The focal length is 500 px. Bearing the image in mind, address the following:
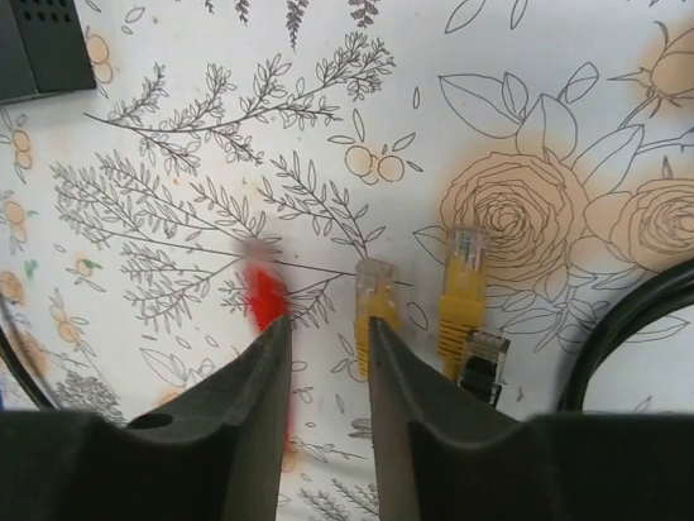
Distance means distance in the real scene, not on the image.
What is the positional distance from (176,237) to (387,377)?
0.12 metres

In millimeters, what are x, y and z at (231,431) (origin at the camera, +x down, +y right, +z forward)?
(23, -16, 67)

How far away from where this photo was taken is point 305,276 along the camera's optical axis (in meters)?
0.18

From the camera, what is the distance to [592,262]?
14.0cm

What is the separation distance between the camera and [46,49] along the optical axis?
15.9 cm

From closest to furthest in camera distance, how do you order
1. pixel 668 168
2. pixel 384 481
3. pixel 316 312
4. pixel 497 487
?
pixel 497 487, pixel 384 481, pixel 668 168, pixel 316 312

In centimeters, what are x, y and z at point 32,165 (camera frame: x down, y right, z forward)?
(-4.0, -13.4, 20.6)

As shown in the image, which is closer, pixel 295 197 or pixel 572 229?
pixel 572 229

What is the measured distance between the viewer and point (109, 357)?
23.2cm

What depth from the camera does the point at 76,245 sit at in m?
0.21

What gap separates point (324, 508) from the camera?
21.5cm

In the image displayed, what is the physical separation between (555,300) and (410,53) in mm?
82

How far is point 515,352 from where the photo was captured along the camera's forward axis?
0.16 metres

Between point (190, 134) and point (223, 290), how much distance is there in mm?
59

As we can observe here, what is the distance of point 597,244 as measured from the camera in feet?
0.45

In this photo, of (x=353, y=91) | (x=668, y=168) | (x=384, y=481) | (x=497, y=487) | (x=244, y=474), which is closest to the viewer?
(x=497, y=487)

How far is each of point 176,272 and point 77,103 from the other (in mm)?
74

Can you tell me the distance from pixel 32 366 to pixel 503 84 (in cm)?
26.5

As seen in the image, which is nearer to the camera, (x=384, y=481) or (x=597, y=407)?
(x=384, y=481)

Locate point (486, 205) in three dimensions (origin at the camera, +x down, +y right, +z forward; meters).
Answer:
(-0.016, 0.040, 0.145)

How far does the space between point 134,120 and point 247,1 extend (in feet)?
0.20

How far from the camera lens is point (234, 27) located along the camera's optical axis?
6.04 inches

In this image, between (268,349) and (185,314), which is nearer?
(268,349)
